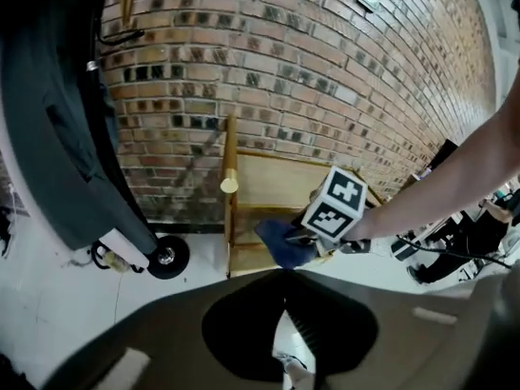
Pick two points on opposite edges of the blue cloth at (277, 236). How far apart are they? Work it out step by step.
Physical size ≈ 13.4 cm
Edge pixels: (261, 220), (303, 263)
Size in the image = √((303 − 261)² + (263 − 220)²) = 60 px
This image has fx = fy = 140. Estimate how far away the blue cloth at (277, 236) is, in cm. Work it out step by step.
Depth = focal length × physical size / size in the image = 140 × 13.4 / 60 = 31.3 cm
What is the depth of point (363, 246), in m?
0.239
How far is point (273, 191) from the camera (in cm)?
42.9
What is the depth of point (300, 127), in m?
0.571
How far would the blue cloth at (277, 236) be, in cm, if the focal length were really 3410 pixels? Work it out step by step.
Depth = focal length × physical size / size in the image = 3410 × 13.4 / 60 = 761.6 cm
